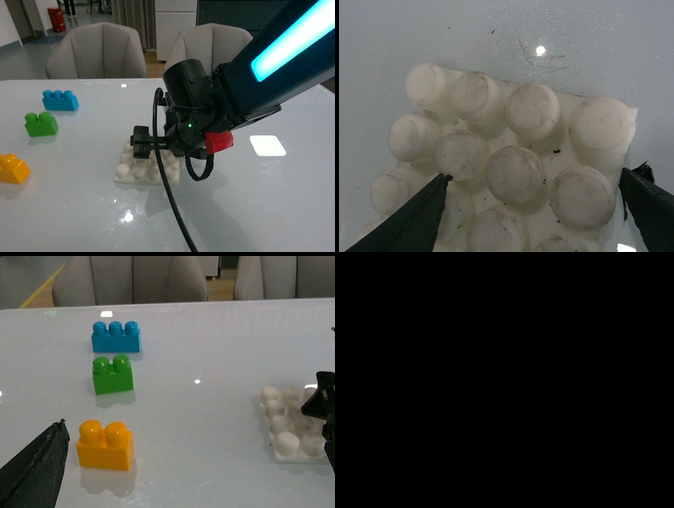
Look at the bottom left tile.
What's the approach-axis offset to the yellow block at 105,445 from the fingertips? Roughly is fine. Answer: 20 centimeters
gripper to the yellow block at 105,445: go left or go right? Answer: Left
